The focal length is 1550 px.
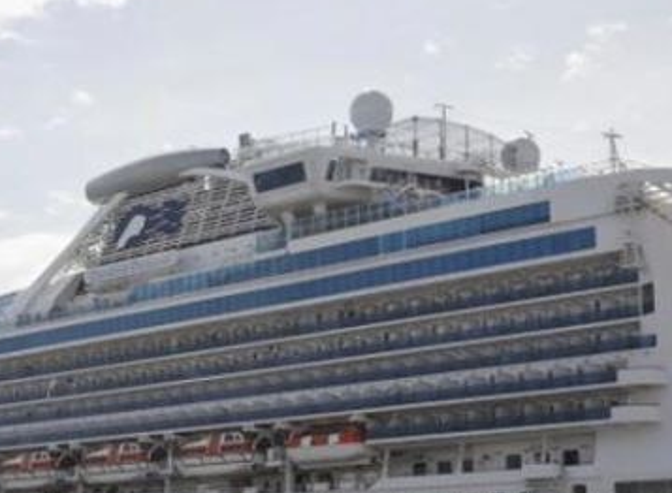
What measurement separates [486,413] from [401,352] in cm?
497

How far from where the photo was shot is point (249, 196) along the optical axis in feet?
247

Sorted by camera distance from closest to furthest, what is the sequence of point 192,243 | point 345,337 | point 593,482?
point 593,482
point 345,337
point 192,243

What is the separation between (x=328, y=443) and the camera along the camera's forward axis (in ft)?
209

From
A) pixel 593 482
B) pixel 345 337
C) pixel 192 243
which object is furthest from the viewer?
pixel 192 243

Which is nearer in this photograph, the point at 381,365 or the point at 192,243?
the point at 381,365

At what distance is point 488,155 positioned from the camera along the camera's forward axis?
7321cm

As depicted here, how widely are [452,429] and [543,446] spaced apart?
3.76 meters

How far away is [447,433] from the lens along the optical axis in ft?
195

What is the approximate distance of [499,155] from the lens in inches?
2884

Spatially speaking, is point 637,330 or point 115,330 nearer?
point 637,330

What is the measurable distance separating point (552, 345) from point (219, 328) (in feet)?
63.7

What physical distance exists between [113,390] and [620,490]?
103ft

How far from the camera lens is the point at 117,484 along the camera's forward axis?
76413mm

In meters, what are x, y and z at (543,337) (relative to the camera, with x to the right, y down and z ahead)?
(7.76, 3.42, 58.02)

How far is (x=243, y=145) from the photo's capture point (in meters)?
78.9

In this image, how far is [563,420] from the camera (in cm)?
5595

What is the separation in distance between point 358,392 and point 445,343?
4.76 meters

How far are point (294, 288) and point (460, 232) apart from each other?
9.34m

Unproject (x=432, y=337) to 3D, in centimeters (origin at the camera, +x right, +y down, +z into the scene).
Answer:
(384, 365, 6192)

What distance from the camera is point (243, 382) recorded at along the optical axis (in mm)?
69694

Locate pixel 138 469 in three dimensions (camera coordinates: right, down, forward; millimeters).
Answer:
(-9360, 10565, 73419)
